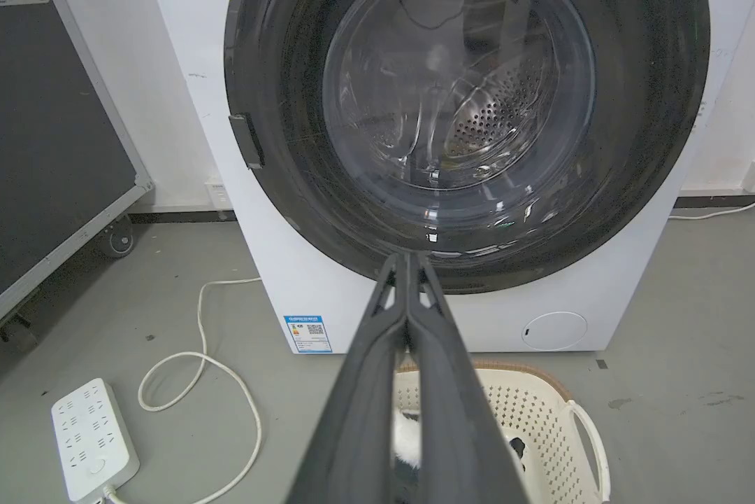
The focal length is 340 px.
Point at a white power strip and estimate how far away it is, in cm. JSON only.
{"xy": [101, 463], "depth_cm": 52.2}
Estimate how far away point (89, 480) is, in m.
0.50
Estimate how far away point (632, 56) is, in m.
0.32
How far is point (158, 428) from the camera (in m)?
0.59
